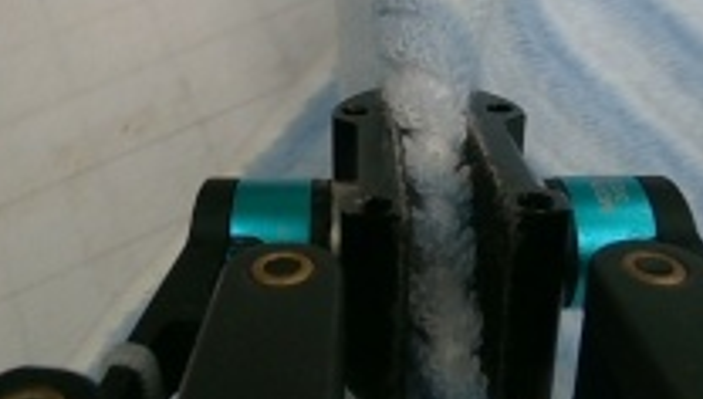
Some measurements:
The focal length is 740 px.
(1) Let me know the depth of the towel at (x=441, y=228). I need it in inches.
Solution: approximately 3.7 inches
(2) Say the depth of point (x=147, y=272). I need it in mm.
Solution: approximately 153 millimeters
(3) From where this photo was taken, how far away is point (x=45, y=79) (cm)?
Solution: approximately 17.4 centimeters
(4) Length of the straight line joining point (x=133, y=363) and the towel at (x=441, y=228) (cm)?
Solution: approximately 4.4 centimeters
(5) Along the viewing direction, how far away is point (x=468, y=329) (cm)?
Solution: approximately 9.2 centimeters
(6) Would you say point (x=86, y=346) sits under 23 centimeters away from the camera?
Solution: yes
